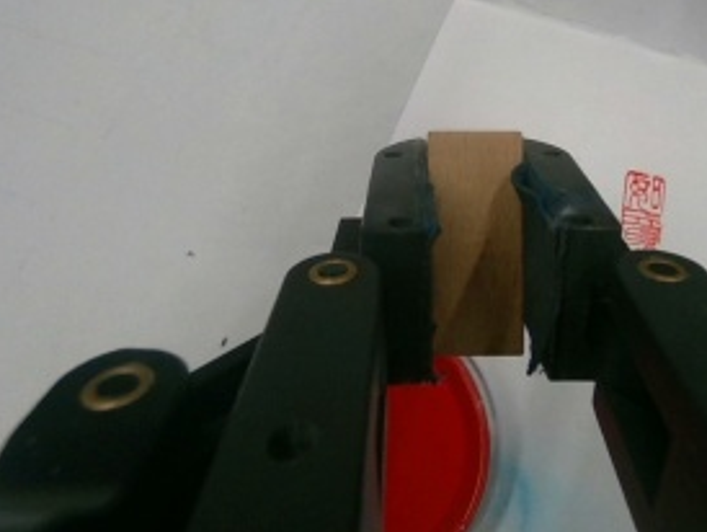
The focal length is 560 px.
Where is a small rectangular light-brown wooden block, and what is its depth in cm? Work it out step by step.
Position in the image: (473, 158)
Opposite edges: (476, 133), (476, 355)
Size in the image = 355 − 133 = 222 px
Real size ≈ 4.1 cm
Distance from the camera = focal length × real size / size in the image = 560 × 4.1 / 222 = 10.3 cm
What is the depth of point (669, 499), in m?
0.063
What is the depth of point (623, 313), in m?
0.077
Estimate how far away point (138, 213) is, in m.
0.194
